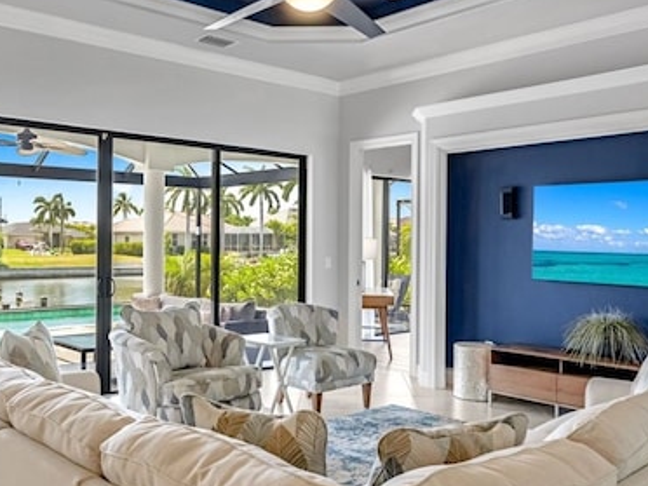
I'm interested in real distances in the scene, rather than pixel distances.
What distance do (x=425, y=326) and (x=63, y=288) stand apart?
10.5ft

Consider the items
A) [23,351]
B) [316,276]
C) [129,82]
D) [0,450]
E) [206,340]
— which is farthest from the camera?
[316,276]

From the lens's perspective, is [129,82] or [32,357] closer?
[32,357]

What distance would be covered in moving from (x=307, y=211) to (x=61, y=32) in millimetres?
2982

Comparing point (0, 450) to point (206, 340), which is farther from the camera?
point (206, 340)

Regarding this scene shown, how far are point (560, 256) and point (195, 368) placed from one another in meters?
3.04

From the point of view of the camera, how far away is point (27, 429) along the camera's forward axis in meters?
1.87

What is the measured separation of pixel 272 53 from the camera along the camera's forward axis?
635 centimetres

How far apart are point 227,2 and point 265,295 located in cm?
296

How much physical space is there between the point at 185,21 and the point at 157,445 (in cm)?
461

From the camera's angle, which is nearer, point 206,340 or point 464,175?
point 206,340

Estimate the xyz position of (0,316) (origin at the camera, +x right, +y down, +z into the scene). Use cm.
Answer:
(-252, 57, 533)

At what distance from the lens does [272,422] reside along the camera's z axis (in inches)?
67.5

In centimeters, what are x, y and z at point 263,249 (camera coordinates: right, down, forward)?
(-62, 7, 712)

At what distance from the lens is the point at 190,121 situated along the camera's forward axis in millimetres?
6323

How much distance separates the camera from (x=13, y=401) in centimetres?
199

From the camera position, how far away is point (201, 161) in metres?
6.59

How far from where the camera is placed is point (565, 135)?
5.44 meters

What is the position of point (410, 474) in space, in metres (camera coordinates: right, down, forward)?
(0.16, 0.44, 1.30)

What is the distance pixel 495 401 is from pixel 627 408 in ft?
13.3

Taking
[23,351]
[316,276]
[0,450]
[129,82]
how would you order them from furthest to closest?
1. [316,276]
2. [129,82]
3. [23,351]
4. [0,450]

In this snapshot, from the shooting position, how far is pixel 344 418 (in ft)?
16.6

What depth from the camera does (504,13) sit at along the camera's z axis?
17.2ft
